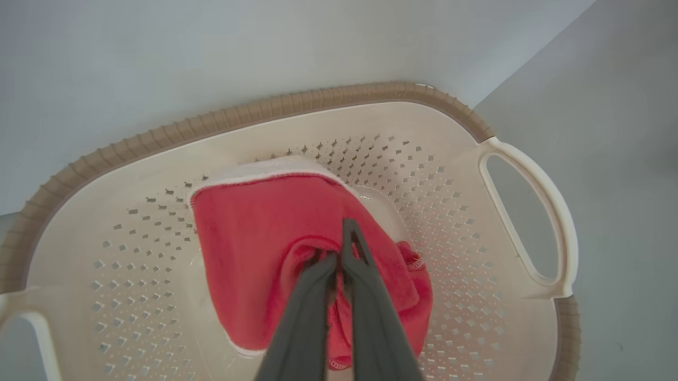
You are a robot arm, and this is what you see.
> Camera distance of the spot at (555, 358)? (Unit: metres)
~0.141 metres
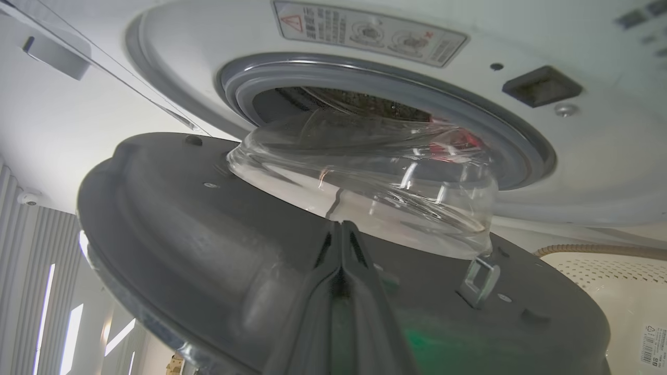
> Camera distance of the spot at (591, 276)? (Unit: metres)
~0.364 metres
